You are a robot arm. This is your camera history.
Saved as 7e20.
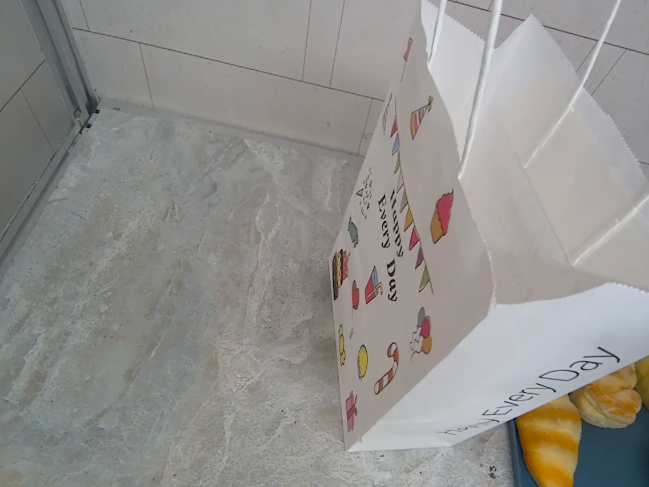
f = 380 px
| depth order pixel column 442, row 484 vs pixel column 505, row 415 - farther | Pixel column 442, row 484 |
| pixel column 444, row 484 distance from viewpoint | 0.344 m |
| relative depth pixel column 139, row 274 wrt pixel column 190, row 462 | 0.099 m |
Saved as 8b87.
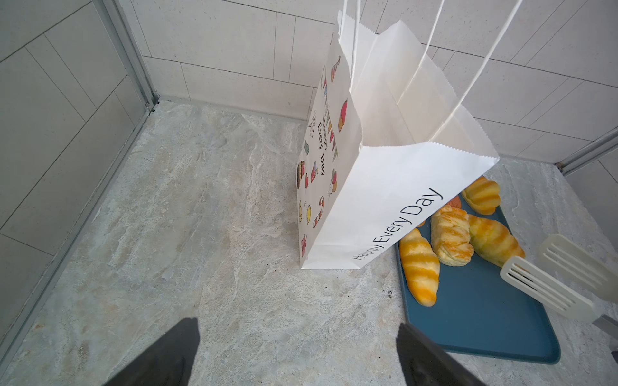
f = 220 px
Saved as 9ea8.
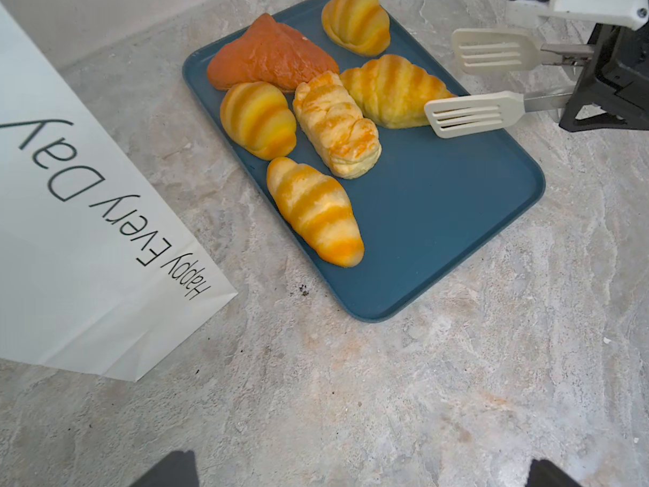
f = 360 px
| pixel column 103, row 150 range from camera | 0.170 m |
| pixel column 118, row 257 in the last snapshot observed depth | 0.221 m |
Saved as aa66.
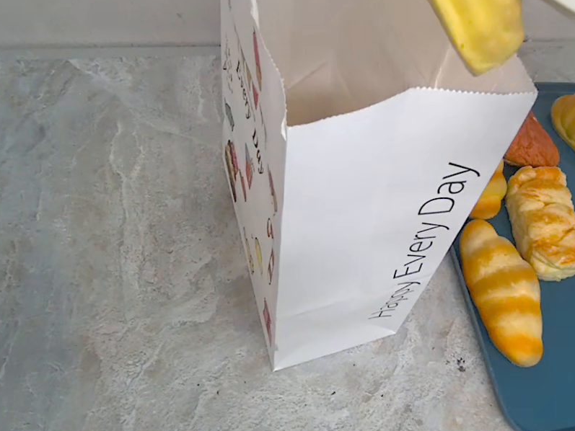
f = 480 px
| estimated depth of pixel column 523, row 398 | 0.392 m |
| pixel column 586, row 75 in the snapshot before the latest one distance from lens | 0.258 m |
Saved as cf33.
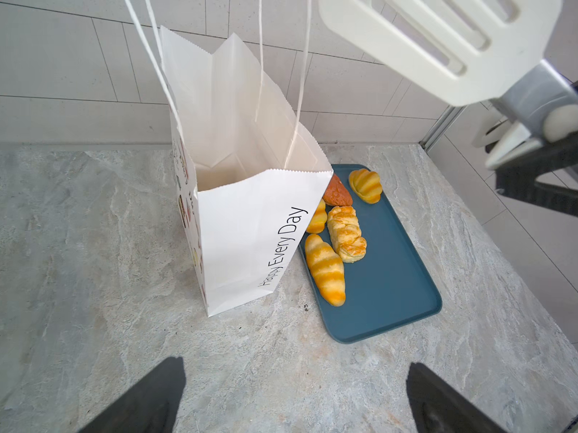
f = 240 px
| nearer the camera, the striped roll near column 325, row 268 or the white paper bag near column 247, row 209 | The white paper bag |
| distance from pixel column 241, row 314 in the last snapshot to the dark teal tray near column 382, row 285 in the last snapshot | 0.279 m |
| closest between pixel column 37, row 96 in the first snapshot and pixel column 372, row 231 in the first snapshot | Pixel column 372, row 231 in the first snapshot |
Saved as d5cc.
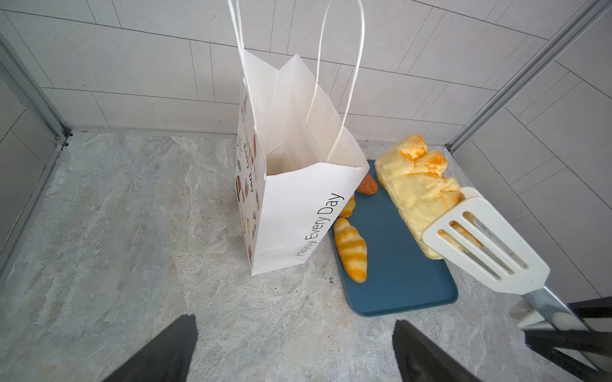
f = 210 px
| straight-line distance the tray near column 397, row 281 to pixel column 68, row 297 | 0.584 m |
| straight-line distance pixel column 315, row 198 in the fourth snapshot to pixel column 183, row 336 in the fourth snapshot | 0.243 m |
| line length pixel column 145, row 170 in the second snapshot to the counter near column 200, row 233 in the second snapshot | 0.176 m |
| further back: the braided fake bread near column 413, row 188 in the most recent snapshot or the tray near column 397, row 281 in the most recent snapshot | The tray |
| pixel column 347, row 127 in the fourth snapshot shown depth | 0.184 m |
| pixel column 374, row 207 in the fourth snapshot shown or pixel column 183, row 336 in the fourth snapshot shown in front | Pixel column 374, row 207 in the fourth snapshot shown |
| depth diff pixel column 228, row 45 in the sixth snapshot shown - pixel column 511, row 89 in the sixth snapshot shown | -0.205 m |
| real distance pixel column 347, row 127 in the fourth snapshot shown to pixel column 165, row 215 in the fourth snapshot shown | 0.320 m |
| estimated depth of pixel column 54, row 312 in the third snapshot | 0.213 m |
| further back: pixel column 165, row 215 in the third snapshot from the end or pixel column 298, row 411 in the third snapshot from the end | Pixel column 165, row 215 in the third snapshot from the end |
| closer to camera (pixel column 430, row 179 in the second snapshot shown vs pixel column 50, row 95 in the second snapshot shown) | Pixel column 430, row 179 in the second snapshot shown |
